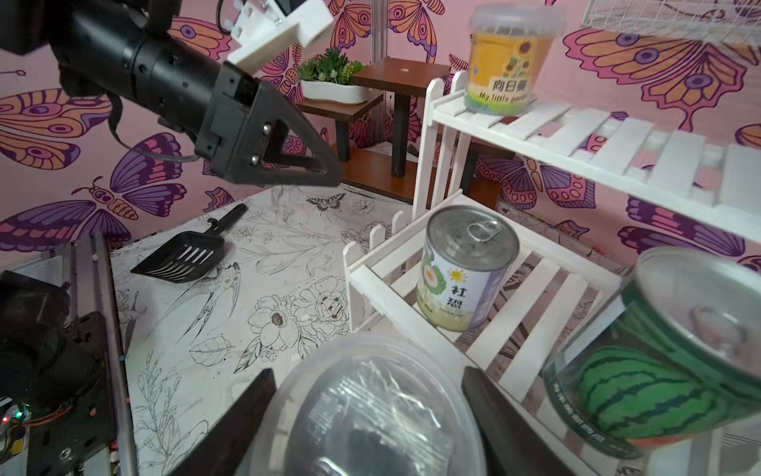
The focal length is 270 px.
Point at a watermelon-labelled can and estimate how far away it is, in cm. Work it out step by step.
Position in the image: (654, 375)
Endpoints: (652, 249), (652, 448)
Apparent size = 448 - 249 = 199 px
True size ≈ 11.1 cm
Depth = focal length · true size / apparent size = 270 · 11.1 / 199 = 15.1 cm
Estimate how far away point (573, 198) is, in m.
0.53
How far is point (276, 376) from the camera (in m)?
0.35
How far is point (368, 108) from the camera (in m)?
0.60
